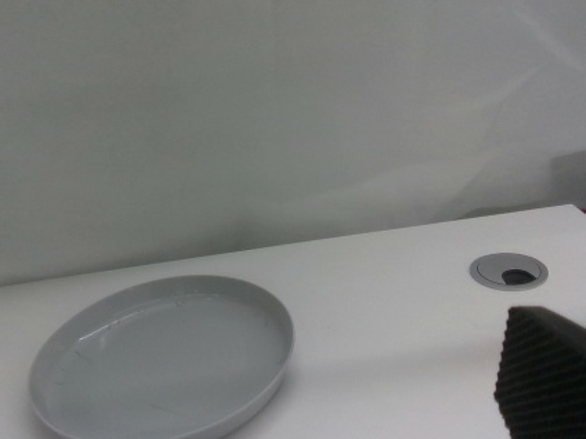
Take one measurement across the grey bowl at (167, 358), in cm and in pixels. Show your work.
Physical span ≈ 18.4 cm
Edges: (36, 357), (290, 357)
Apparent span = 290 − 36 = 254 px
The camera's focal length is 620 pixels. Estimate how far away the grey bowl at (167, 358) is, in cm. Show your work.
Distance from the camera = focal length × physical span ÷ apparent span = 620 × 18.4 ÷ 254 = 44.9 cm
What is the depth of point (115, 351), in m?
0.471
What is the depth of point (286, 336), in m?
0.446
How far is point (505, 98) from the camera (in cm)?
60.7
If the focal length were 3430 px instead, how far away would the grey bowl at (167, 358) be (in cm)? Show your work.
Distance from the camera = focal length × physical span ÷ apparent span = 3430 × 18.4 ÷ 254 = 248.5 cm
